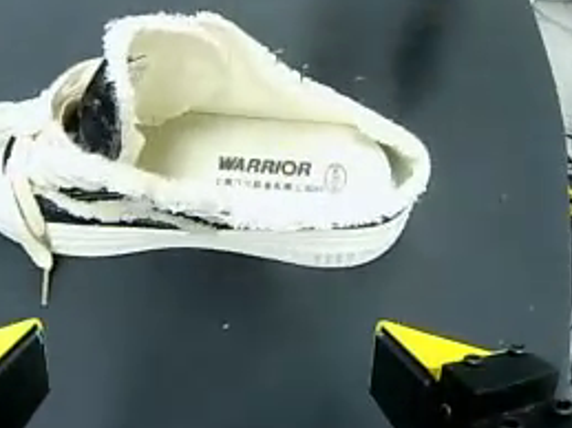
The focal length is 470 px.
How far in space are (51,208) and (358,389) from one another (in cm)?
18.1

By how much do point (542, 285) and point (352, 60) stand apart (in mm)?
196

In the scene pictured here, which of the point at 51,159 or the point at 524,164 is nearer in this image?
the point at 51,159

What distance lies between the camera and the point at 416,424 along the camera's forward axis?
0.290ft

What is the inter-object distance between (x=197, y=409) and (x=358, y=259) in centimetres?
11.5

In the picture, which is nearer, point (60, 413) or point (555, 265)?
point (60, 413)

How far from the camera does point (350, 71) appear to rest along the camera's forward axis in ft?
1.01

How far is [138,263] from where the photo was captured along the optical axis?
0.829 ft

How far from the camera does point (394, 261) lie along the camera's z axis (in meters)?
0.26

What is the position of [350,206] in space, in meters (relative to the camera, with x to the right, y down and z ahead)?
(0.029, -0.003, 0.210)

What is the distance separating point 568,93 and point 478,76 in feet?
4.15

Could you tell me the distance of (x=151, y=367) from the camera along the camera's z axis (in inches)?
9.08

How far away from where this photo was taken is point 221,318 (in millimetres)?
242

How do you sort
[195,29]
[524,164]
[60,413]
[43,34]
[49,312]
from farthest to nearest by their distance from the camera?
[43,34]
[524,164]
[49,312]
[60,413]
[195,29]

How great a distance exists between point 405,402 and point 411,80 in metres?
0.26

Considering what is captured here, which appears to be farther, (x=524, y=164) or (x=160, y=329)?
(x=524, y=164)

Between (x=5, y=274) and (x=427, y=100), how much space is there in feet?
0.96

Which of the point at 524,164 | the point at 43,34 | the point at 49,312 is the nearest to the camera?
the point at 49,312

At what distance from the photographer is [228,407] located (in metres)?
0.22

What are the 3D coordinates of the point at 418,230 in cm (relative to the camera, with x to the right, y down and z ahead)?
(7.7, 1.1, 26.4)

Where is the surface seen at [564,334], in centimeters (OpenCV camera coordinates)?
(17.0, 7.5, 24.0)

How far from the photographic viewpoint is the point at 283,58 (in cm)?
31.1

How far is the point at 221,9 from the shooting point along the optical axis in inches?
13.05
